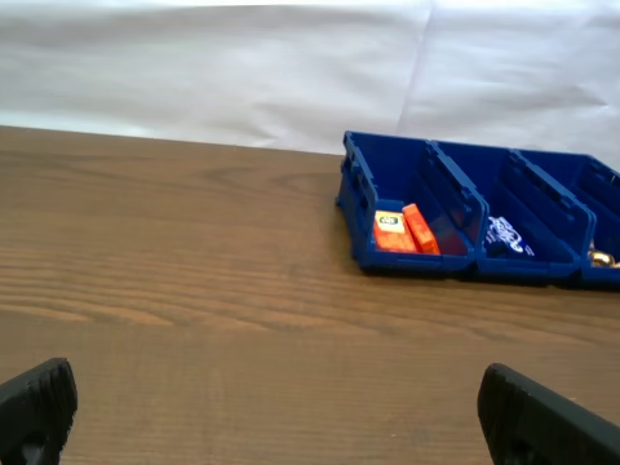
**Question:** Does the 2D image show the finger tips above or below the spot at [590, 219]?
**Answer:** below

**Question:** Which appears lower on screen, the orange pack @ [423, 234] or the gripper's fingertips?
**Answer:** the gripper's fingertips

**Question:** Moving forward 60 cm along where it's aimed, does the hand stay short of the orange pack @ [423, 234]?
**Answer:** no

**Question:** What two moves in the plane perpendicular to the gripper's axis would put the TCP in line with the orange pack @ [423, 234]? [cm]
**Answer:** 14.2 cm to the right, 11.0 cm down

